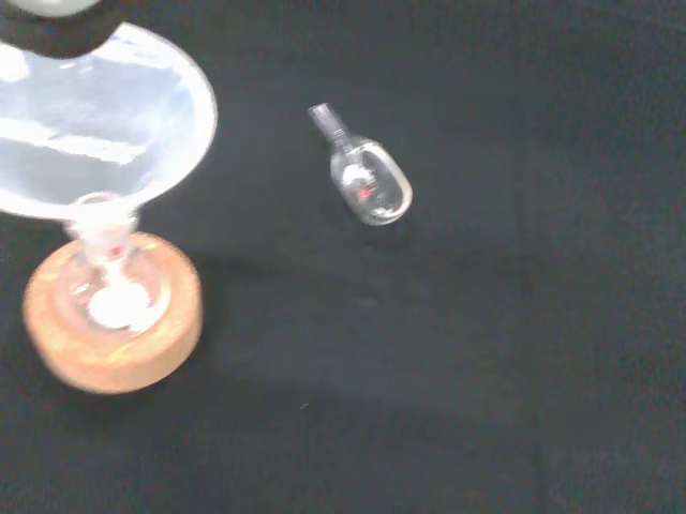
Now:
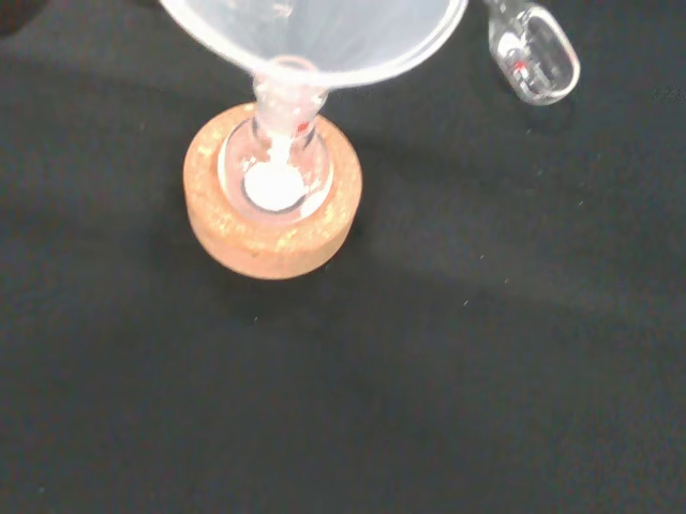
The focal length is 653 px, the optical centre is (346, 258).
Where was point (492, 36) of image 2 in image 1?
[336, 168]
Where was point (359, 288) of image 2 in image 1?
[199, 397]
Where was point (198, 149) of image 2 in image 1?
[43, 276]
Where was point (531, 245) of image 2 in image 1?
[367, 350]
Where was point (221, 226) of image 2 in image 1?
[56, 345]
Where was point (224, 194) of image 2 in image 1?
[60, 318]
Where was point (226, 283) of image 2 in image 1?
[68, 398]
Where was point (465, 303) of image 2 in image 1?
[301, 407]
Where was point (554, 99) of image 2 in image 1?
[389, 220]
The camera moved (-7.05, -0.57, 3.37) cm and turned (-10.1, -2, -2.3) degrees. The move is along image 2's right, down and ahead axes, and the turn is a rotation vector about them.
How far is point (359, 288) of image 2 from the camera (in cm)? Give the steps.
In image 1: (199, 397)
Lens distortion: small
Without the rotation = (199, 397) rotated by (10.1, 2, 2.3) degrees = (223, 274)
Parallax in x = 223 - 359 = -136 px
Pixels from centre = 223 - 346 = -123 px
Depth = (focal length * move right - pixels from centre * move ahead) / parallax = (653 * (-7.05) - (-123) * 3.37) / (-136) = (-4603.65 - (-414.51)) / (-136) = -4189.14 / (-136) = 30.8 cm
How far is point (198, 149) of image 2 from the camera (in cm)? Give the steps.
In image 1: (43, 276)
Lens distortion: small
Without the rotation = (43, 276) rotated by (10.1, 2, 2.3) degrees = (69, 149)
Parallax in x = 69 - 198 = -129 px
Pixels from centre = 69 - 346 = -277 px
Depth = (focal length * move right - pixels from centre * move ahead) / parallax = (653 * (-7.05) - (-277) * 3.37) / (-129) = (-4603.65 - (-933.49)) / (-129) = -3670.16 / (-129) = 28.5 cm
